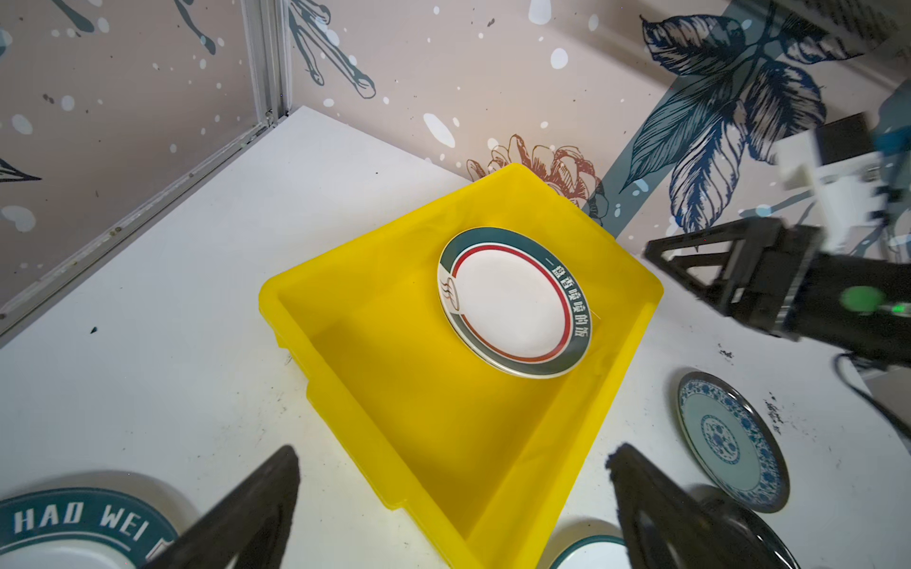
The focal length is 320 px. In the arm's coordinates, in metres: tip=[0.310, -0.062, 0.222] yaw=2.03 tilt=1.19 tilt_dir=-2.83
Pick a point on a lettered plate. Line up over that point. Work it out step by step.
Lettered plate: at (74, 522)
Going straight down, the gripper lands at: (361, 524)
Error right in the picture ~ -0.174 m
Error up in the picture ~ -0.003 m
Picture right, in the arm's axes = (cos(yaw), sin(yaw)) = (cos(2.03), sin(2.03)) = (-0.443, 0.896)
Picture up, in the arm's axes = (-sin(yaw), cos(yaw)) = (-0.896, -0.443)
Move = error right * picture right + error up * picture up = -0.174 * (-0.443, 0.896) + (-0.003) * (-0.896, -0.443) = (0.080, -0.155) m
New position = tip + move = (0.310, -0.062) + (0.080, -0.155) = (0.390, -0.217) m
Distance to move = sqrt(0.080**2 + (-0.155)**2) = 0.174 m
Lined up before moving (within 0.02 m)? 0.174 >= 0.02, so no
